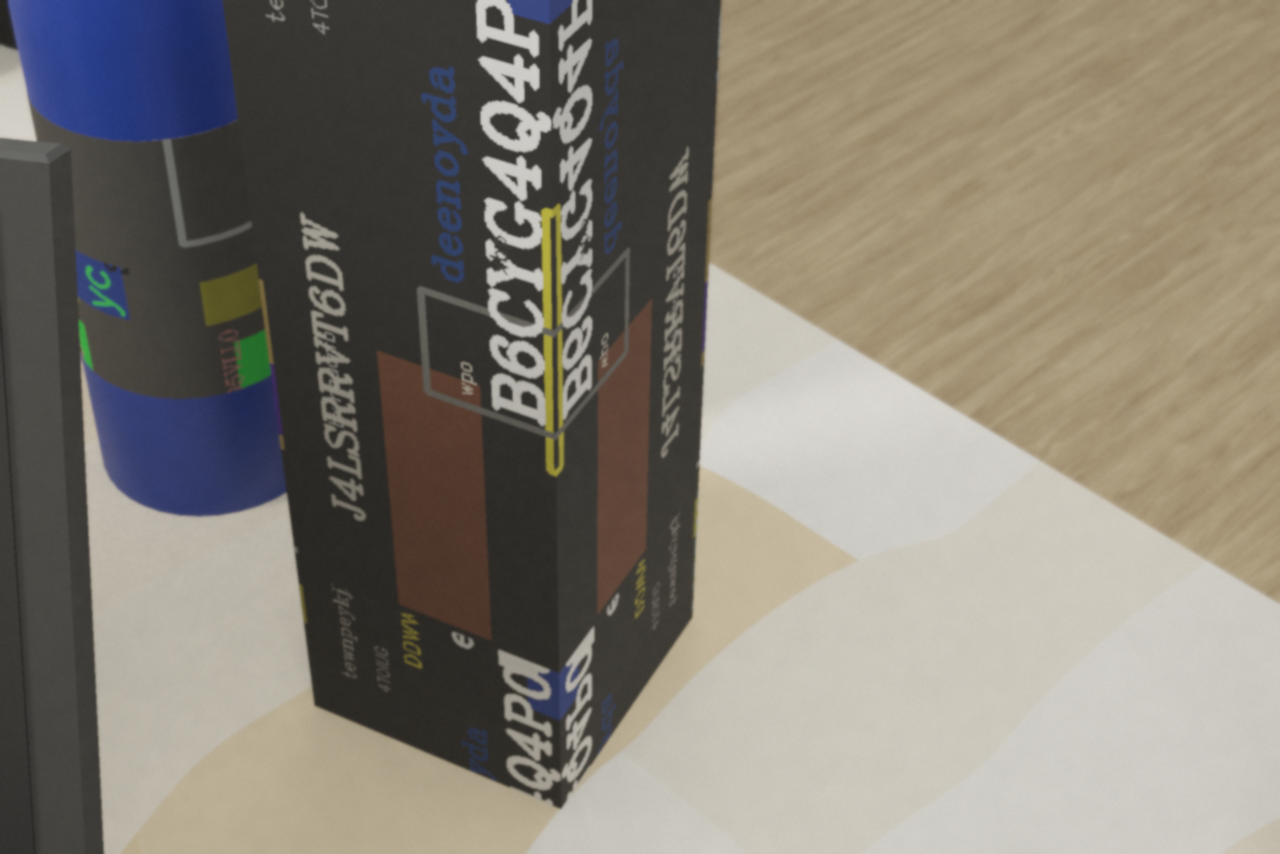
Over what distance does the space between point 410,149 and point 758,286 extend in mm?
1643

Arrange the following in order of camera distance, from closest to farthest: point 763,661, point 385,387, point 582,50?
1. point 582,50
2. point 385,387
3. point 763,661

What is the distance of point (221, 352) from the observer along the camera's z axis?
19.83 inches

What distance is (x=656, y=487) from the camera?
454 mm

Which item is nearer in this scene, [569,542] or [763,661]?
[569,542]

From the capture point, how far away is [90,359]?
20.28 inches

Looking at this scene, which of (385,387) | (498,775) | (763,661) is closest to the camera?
(385,387)

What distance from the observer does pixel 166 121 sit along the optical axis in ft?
1.51

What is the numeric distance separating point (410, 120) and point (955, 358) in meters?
1.59

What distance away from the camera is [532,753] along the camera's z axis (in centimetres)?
45.6

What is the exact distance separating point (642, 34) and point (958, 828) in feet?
0.65

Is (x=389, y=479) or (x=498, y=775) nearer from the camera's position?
(x=389, y=479)

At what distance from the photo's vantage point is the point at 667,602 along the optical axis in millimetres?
487

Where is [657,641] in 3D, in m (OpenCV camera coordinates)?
(0.004, 0.051, 0.490)

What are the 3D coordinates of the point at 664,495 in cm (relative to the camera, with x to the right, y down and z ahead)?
(0.5, 1.5, 46.1)

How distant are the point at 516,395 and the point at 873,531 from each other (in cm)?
17.2

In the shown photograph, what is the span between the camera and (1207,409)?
6.126 ft

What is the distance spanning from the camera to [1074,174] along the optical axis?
7.072ft

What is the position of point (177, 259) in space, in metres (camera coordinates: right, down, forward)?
(-0.108, -0.039, 0.483)

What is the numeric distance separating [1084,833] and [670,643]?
10.7cm

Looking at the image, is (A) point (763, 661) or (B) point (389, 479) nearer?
(B) point (389, 479)

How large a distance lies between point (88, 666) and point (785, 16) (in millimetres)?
2134

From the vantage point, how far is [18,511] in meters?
0.33
